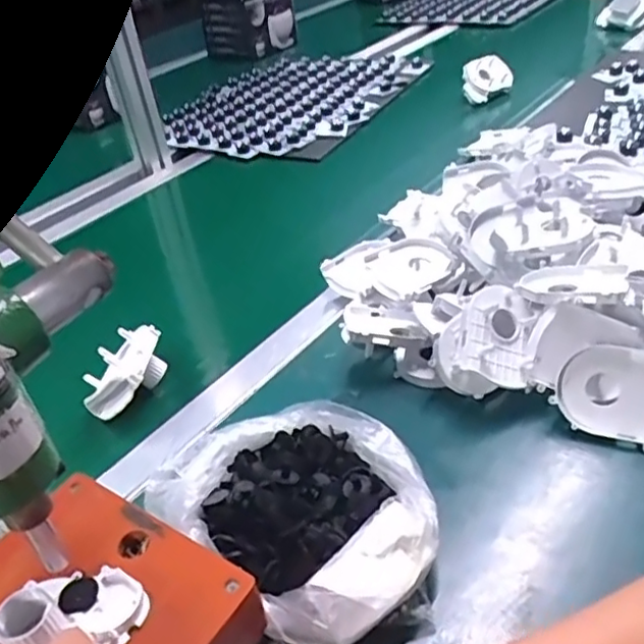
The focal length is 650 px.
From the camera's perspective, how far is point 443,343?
0.508 meters

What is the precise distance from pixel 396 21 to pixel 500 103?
0.532 meters

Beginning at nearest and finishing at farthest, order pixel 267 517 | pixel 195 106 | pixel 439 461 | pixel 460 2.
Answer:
pixel 267 517 < pixel 439 461 < pixel 195 106 < pixel 460 2

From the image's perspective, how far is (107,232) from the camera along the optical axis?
1.004 metres

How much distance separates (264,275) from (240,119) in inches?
9.98

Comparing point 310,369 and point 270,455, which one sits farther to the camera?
point 310,369

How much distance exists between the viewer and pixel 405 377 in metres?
0.545

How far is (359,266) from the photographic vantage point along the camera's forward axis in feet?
2.064

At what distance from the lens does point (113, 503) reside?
38.7cm

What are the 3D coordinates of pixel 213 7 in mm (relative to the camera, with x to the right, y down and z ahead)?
(-224, -649, 1338)

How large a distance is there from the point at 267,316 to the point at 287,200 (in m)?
0.220

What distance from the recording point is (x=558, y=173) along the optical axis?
2.229ft

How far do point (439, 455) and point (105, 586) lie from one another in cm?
24.2

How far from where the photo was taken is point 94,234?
3.256 feet

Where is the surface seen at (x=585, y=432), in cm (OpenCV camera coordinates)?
(19.2, 8.1, 47.3)

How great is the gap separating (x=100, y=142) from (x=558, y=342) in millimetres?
934

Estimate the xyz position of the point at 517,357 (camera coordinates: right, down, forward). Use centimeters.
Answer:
(15.2, 2.7, 50.4)

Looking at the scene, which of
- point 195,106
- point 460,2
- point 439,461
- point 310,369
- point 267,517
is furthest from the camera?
point 460,2

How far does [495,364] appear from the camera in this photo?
49.8cm

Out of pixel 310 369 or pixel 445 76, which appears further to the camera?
pixel 445 76

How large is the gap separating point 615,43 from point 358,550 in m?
1.219

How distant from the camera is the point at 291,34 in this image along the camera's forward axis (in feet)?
4.613

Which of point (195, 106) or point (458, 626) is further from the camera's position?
point (195, 106)
